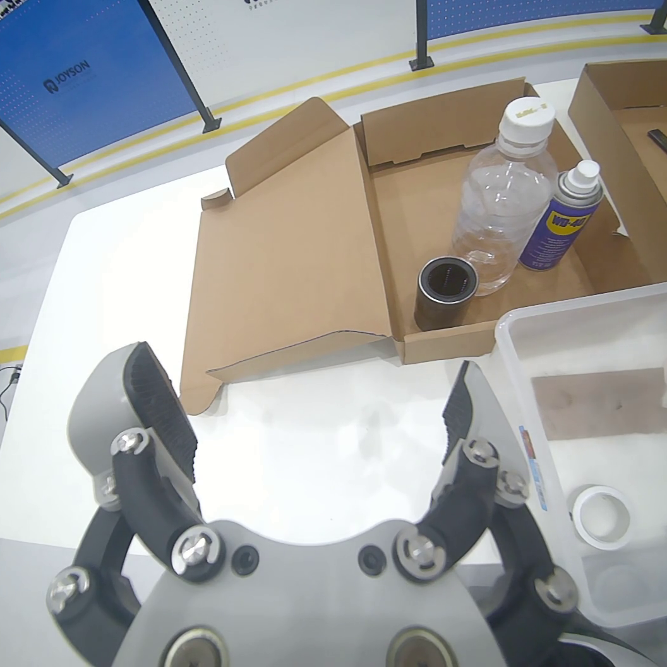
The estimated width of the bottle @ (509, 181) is 0.062 meters.
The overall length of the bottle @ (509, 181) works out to 0.125 meters.
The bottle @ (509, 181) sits 0.205 meters from the camera.
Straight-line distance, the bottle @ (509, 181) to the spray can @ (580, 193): 0.086 meters.
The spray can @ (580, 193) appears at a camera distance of 0.232 meters.
